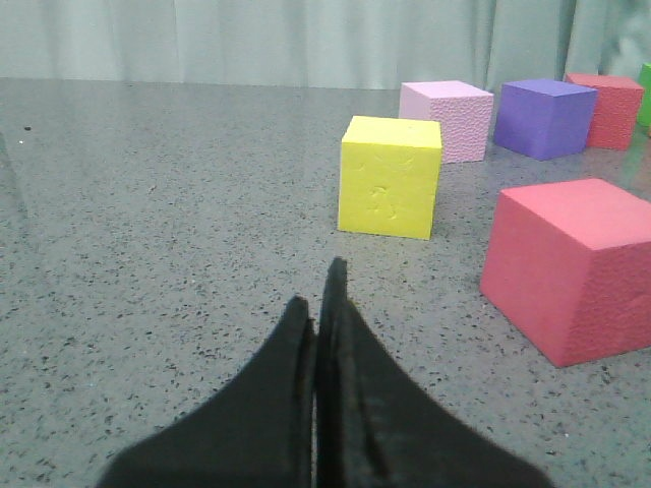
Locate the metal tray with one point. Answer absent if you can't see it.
absent

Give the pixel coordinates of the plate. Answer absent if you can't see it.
absent

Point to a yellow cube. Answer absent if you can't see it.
(391, 175)

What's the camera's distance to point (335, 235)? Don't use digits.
thirteen inches

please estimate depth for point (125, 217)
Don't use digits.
thirteen inches

